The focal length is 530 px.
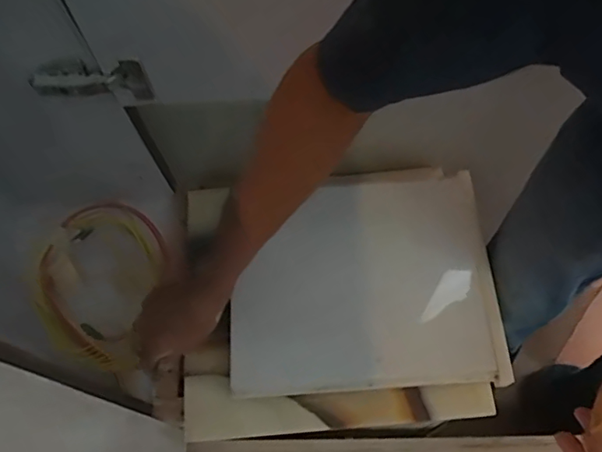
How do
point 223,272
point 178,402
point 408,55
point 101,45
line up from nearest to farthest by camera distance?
point 408,55
point 223,272
point 101,45
point 178,402

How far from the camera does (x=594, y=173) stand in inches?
18.48

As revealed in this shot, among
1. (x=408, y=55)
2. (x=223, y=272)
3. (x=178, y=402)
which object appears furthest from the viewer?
(x=178, y=402)

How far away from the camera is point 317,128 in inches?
17.13

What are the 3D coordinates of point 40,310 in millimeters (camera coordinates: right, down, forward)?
(-308, 100, 628)

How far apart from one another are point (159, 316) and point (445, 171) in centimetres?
45.6

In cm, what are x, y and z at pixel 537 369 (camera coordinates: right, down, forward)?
(51.6, 31.2, 114.7)

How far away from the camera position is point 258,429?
2.085 ft

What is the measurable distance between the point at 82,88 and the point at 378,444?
60.5 centimetres

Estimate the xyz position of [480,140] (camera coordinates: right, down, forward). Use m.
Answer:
(0.253, -0.121, 0.745)

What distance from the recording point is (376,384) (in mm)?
647

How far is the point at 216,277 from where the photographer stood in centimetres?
52.7

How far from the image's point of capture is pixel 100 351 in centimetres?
67.1

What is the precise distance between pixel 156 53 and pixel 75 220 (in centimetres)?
23.4

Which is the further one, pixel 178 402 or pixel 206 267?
pixel 178 402

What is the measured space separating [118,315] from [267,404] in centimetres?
24.3

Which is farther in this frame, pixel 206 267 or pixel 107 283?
pixel 107 283

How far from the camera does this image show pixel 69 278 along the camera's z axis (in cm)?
66.7

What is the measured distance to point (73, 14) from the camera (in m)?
0.530

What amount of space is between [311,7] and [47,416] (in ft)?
1.899

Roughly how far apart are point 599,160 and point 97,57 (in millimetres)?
533

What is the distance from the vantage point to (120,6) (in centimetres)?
54.8
